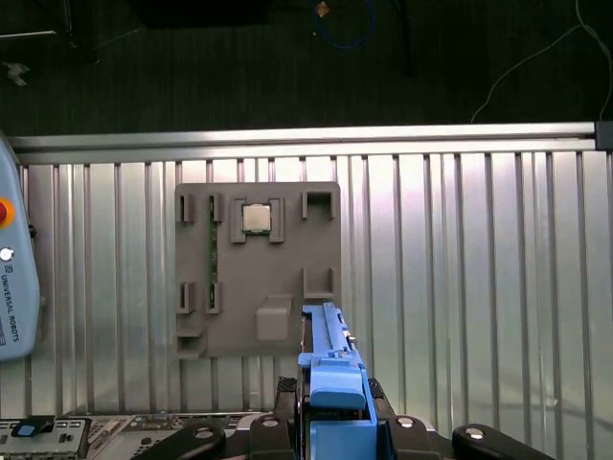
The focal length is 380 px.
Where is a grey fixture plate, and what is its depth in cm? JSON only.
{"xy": [260, 278], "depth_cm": 46.9}
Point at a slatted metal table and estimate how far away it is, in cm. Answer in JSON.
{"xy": [479, 269], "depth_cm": 48.1}
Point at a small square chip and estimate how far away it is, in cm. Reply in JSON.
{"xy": [256, 218], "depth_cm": 45.9}
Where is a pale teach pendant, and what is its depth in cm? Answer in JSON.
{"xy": [14, 278], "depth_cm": 43.9}
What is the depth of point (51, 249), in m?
0.478
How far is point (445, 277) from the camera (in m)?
0.480
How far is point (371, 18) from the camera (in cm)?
131.7
